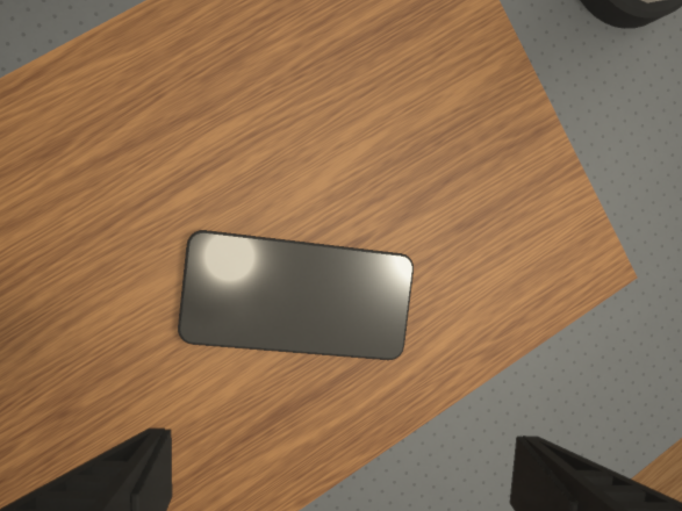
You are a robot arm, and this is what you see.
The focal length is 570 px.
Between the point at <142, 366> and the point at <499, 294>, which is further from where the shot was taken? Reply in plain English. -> The point at <499, 294> lies farther out.
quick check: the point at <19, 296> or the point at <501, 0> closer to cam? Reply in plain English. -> The point at <19, 296> is nearer.
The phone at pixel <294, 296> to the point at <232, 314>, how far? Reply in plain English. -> Best guess: 4 centimetres.
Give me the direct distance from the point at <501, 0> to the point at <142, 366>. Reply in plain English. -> 33 centimetres or so.
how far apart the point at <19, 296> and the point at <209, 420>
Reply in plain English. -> approx 13 centimetres
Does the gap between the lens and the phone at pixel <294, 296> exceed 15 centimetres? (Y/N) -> Y
